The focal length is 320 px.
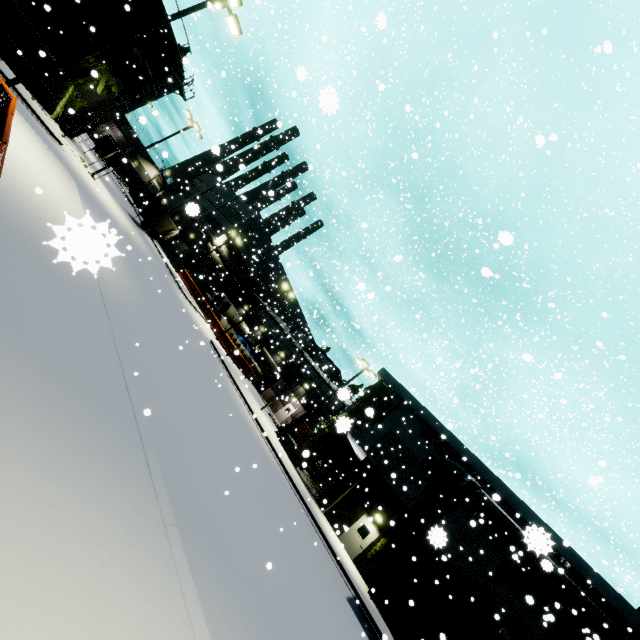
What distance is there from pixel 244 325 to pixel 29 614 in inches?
1667

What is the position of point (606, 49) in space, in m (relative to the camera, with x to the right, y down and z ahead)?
(2.46, -2.32, 2.75)

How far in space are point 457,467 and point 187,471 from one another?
19.3 metres

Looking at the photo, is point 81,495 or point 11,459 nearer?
point 11,459

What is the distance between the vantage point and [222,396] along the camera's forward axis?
1809cm

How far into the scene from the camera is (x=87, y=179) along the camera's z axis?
2462cm

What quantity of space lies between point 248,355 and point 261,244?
71.6ft

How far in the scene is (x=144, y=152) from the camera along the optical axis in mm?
75562

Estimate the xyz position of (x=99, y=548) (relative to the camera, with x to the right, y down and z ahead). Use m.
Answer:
(-2.54, 2.63, 3.69)

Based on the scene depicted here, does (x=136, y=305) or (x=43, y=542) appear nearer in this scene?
(x=43, y=542)

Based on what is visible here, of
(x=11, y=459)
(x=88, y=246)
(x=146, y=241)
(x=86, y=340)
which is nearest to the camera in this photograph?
(x=88, y=246)

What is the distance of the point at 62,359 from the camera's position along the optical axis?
5453 millimetres

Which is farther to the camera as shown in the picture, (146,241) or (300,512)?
(146,241)

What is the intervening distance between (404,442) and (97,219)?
25.0m

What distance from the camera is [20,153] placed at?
443 inches

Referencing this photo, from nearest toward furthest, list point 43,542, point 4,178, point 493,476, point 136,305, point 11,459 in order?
point 43,542
point 11,459
point 4,178
point 136,305
point 493,476

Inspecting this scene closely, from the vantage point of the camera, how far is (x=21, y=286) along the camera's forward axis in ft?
18.9

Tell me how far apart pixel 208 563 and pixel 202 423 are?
19.0ft

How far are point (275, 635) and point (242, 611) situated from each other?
1266 mm

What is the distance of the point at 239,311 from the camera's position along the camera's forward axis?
50.7 metres

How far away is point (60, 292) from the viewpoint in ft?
23.1

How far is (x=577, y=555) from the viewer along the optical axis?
58.1 feet

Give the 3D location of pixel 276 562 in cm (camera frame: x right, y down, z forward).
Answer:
(-126, 705, 930)
